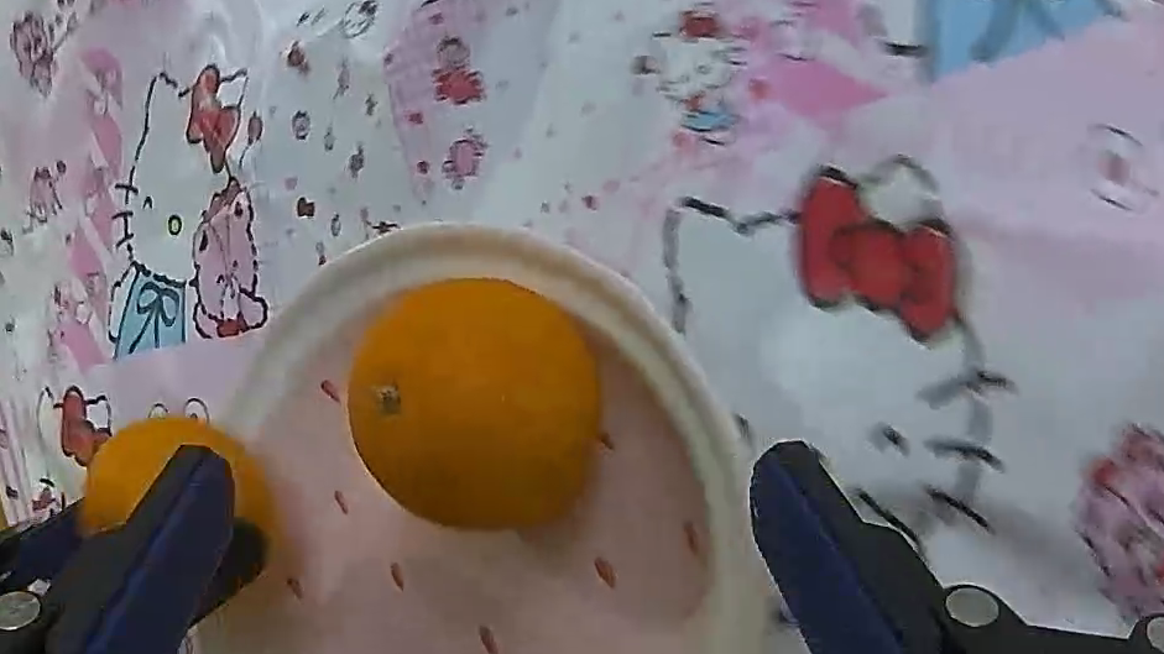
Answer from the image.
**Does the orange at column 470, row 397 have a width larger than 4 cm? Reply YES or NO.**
YES.

